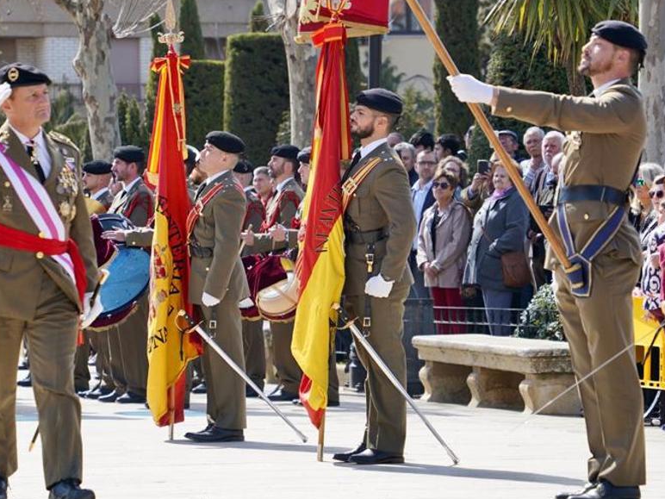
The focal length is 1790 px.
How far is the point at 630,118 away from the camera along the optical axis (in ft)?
28.2

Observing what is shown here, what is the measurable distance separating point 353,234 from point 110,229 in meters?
4.52

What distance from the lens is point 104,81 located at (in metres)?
24.7

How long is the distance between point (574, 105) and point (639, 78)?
711 cm

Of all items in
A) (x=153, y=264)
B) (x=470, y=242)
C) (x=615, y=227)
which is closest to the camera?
(x=615, y=227)

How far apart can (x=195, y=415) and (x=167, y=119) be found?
265cm

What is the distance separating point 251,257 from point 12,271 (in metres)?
7.09

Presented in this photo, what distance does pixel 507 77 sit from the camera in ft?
77.1

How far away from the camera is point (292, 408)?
15.1 meters

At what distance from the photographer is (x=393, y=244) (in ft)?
34.6

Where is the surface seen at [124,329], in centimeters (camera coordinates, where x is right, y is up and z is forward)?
(-186, -72, 1602)

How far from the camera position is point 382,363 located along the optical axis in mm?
10644

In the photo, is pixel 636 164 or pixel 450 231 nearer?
pixel 636 164

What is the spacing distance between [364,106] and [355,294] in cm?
114

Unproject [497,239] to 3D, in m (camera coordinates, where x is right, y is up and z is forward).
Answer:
(1.43, 0.09, 15.49)

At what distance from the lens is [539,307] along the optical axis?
14833 millimetres

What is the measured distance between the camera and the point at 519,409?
48.3 ft

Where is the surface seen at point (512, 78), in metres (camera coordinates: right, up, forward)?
(2.35, 2.23, 23.37)

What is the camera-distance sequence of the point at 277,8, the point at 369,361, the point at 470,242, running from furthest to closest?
the point at 277,8 > the point at 470,242 > the point at 369,361

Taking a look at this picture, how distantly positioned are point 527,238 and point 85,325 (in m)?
6.40

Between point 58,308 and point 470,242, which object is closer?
point 58,308

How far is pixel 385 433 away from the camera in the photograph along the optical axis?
10.7 meters
